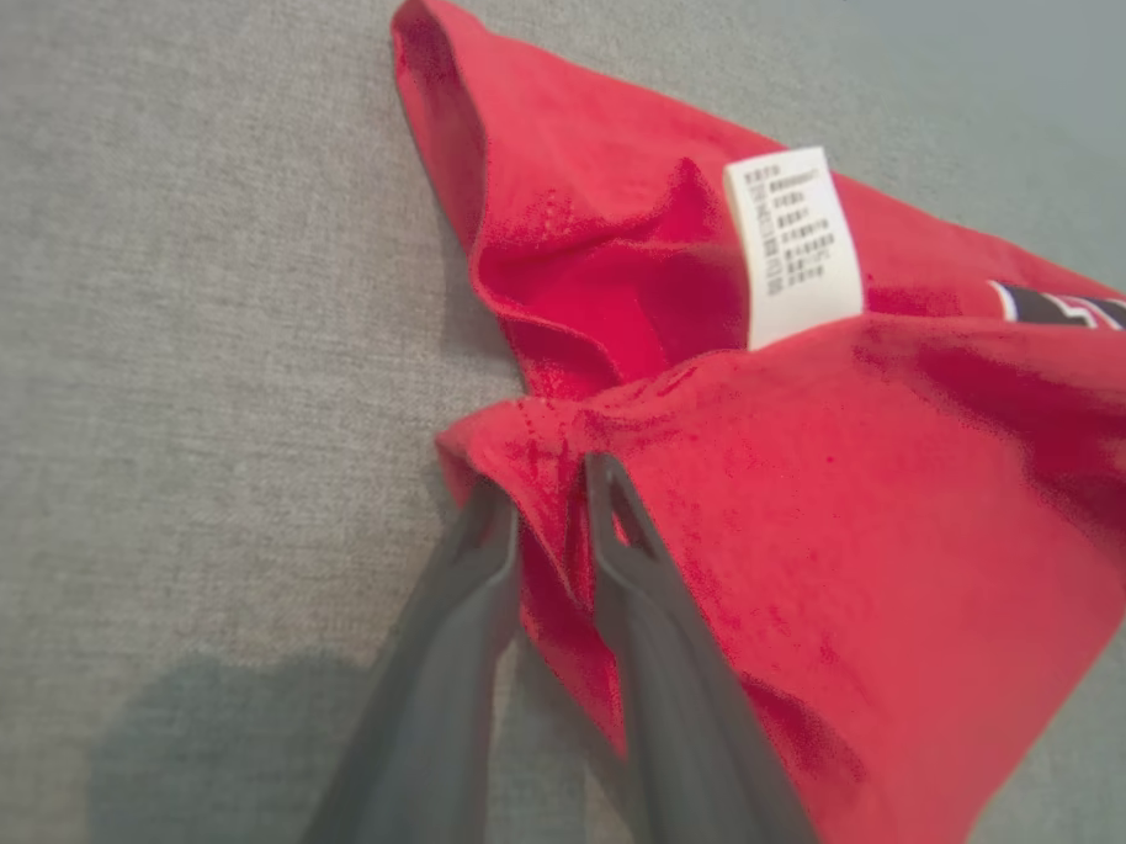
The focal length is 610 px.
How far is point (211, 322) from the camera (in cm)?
10.7
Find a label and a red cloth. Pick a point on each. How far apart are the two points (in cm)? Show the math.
Label: pixel (802, 263), depth ≈ 10.5 cm
Red cloth: pixel (939, 476), depth ≈ 15.4 cm
Gap in the image plane ≈ 6.9 cm
Depth gap = 15.4 − 10.5 = 4.9 cm
Total distance = √(gap in the image plane² + depth gap²) = √(6.9² + 4.9²) = 8.5 cm
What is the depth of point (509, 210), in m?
0.103
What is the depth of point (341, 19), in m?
0.147
